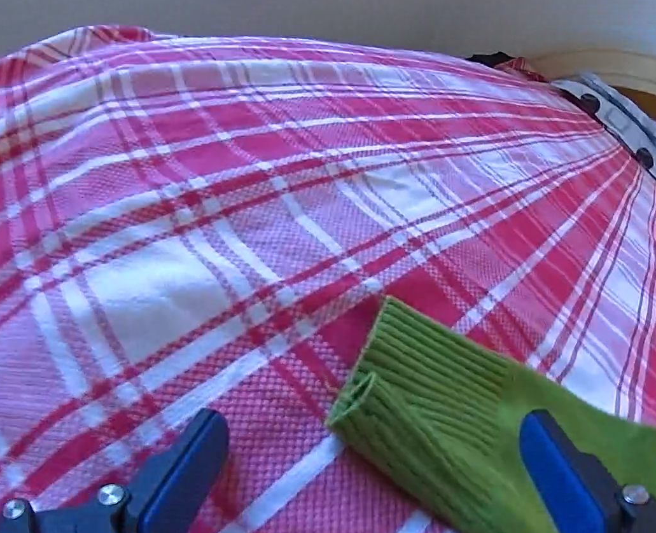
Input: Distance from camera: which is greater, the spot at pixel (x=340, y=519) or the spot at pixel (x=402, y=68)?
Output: The spot at pixel (x=402, y=68)
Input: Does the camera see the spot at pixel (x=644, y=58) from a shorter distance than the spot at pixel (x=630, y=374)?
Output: No
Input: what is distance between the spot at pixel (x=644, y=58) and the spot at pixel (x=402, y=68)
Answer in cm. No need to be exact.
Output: Roughly 150 centimetres
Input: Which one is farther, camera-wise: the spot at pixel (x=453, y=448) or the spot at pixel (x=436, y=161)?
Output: The spot at pixel (x=436, y=161)
